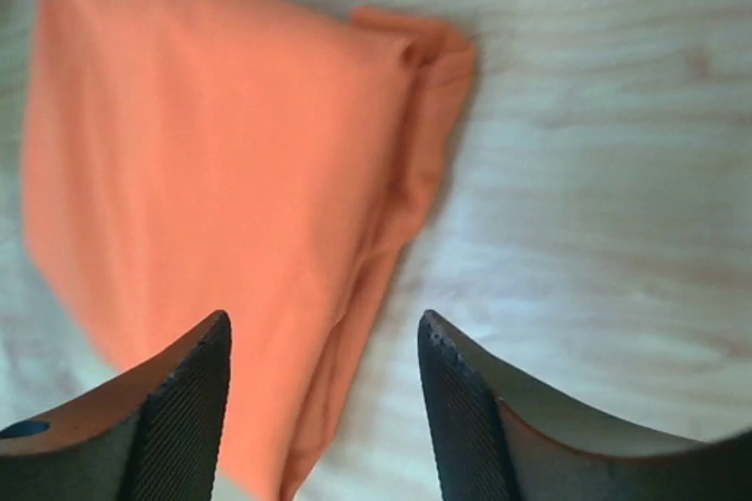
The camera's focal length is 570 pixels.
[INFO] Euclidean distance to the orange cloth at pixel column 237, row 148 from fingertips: 8.7 centimetres.
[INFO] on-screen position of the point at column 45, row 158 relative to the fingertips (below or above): Above.
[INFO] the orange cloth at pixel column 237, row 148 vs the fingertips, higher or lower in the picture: Higher.
